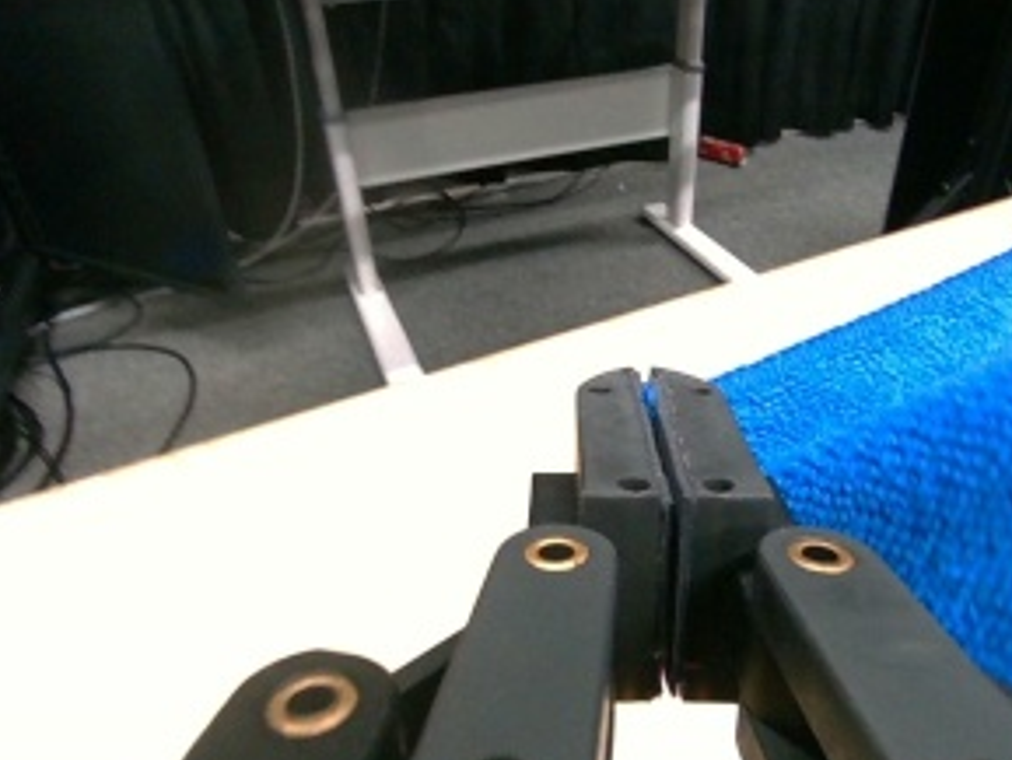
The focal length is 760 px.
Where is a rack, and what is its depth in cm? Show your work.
Pixel: (400, 141)
Edge pixels: (334, 180), (700, 117)
Size in the image = sqrt((700 - 334)^2 + (180 - 117)^2) = 371 px
Actual size ≈ 77.2 cm
Depth = focal length * actual size / size in the image = 760 * 77.2 / 371 = 158.1 cm
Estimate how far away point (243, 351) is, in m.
1.476
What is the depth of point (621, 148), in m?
2.070
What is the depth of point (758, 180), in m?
2.070
